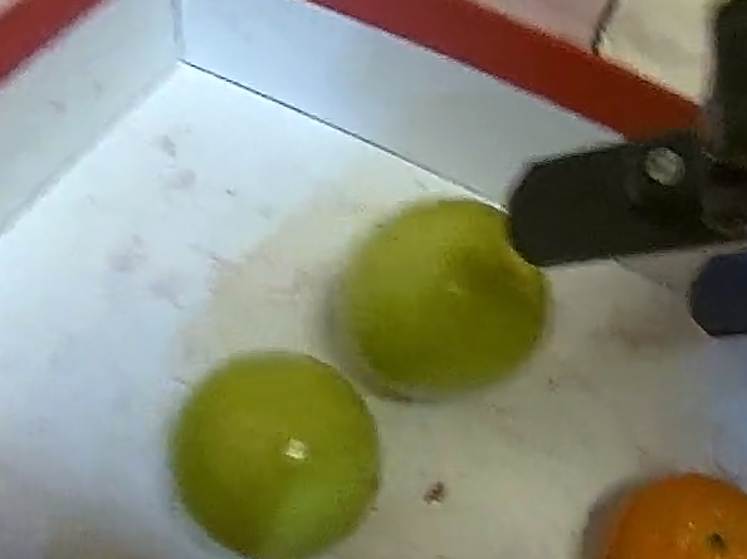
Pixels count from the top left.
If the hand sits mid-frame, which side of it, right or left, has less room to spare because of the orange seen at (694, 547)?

right

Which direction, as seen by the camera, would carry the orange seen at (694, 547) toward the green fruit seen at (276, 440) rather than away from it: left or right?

left

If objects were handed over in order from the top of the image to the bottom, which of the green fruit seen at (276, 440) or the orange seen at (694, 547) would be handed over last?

the orange

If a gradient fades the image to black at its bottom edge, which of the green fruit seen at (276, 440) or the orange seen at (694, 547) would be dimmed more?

the orange

